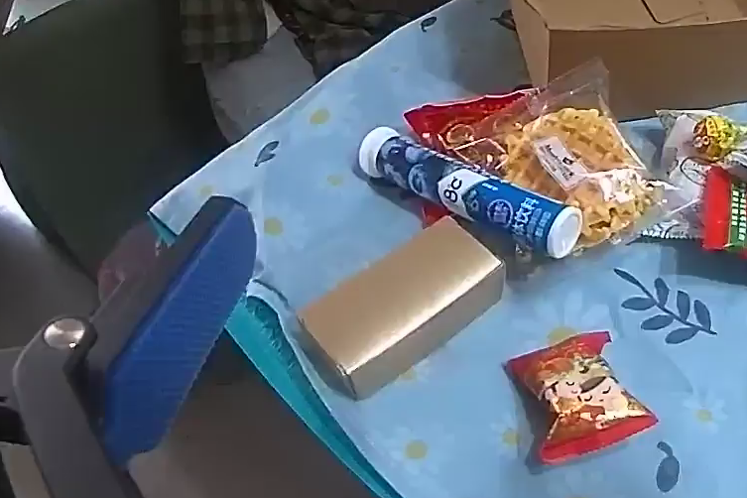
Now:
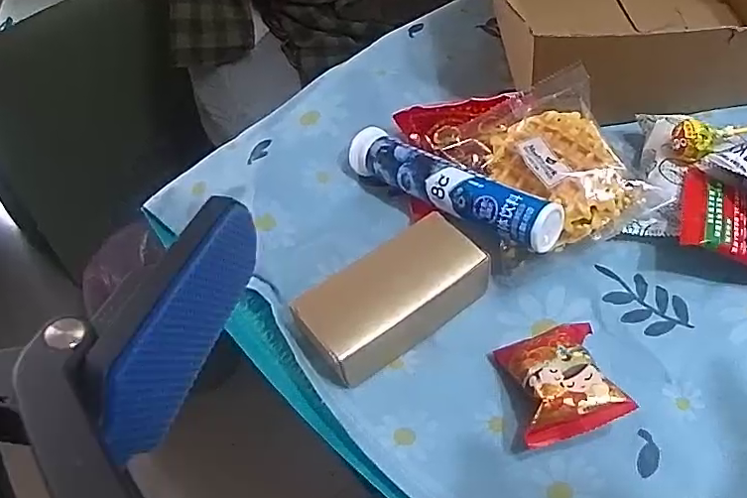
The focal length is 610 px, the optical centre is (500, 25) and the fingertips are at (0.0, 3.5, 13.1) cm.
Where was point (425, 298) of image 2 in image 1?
[437, 306]
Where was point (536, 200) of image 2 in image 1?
[552, 204]
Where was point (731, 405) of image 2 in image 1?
out of view
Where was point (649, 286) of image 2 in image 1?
[670, 291]
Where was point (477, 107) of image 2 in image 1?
[492, 105]
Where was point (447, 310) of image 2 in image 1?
[461, 317]
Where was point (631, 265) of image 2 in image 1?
[652, 269]
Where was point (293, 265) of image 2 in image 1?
[302, 270]
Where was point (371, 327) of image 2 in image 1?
[382, 338]
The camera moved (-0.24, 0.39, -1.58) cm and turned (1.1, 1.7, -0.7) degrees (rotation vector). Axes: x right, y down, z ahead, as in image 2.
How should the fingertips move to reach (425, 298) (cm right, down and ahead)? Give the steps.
Match in image 1: (437, 306)
Lens distortion: too large to triangulate
Depth: about 28.1 cm
Right of the camera: about -3.7 cm
Down from the camera: about 13.6 cm
Offset = (right, down, depth) - fingertips = (-3.7, 13.6, 28.1) - (0.0, 3.5, 13.1) = (-3.7, 10.1, 15.0) cm
Between the fingers? no
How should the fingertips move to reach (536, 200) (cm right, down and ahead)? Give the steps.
Match in image 1: (552, 204)
Lens distortion: small
Without the rotation = (552, 204) rotated by (-1.1, -1.7, 0.7) degrees = (532, 217)
Shift in y = 217 - 200 = 17 px
Pixels from centre = 217 - 25 = 192 px
Depth = (focal length * move down - pixels from centre * move ahead) / shift = (610 * 0.39 - 192 * (-1.58)) / 17 = (237.9 - (-303.36)) / 17 = 541.26 / 17 = 31.8 cm
Right of the camera: about 1.9 cm
Down from the camera: about 9.4 cm
Offset = (right, down, depth) - fingertips = (1.9, 9.4, 31.8) - (0.0, 3.5, 13.1) = (1.9, 5.9, 18.7) cm
Between the fingers? no
